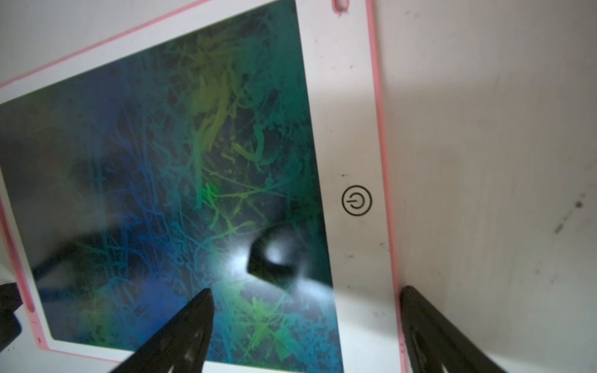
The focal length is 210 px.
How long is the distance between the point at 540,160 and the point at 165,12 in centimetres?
17.4

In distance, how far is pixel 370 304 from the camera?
97 millimetres

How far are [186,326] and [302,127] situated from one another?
8.6cm

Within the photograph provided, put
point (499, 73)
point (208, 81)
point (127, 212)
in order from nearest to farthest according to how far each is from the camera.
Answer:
point (499, 73) < point (208, 81) < point (127, 212)

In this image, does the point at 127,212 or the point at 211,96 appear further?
the point at 127,212

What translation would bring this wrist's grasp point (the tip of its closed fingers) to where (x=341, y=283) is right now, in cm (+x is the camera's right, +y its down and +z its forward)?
(1.9, -0.7, 0.4)

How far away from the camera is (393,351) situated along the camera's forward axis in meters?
0.097

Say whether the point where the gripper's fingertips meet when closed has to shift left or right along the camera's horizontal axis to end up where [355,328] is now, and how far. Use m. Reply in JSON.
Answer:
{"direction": "right", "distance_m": 0.025}

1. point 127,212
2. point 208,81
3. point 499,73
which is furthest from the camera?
point 127,212

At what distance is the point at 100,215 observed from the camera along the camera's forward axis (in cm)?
13.1

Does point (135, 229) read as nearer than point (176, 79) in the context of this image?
No

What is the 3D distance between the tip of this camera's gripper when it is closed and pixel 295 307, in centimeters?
1.4

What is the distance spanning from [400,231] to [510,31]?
8.0 centimetres

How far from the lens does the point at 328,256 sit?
9.9cm

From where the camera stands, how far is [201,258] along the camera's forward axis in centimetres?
11.6

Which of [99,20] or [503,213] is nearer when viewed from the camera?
[503,213]

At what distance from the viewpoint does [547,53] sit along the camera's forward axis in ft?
0.244

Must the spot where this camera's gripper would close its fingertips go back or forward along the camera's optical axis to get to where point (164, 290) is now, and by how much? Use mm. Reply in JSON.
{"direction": "forward", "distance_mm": 31}

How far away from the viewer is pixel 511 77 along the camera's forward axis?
0.254 feet

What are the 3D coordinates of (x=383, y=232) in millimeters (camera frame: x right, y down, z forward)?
(37, 20, 93)

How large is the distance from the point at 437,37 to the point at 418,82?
16mm

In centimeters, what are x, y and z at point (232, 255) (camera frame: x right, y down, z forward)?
(-3.6, 3.5, 11.1)

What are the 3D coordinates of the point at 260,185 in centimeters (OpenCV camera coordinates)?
(-1.9, 0.1, 10.1)

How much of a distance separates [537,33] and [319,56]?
78 mm

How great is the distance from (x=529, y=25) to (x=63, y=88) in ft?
0.745

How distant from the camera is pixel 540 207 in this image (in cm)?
8.1

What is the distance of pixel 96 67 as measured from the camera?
11.5 centimetres
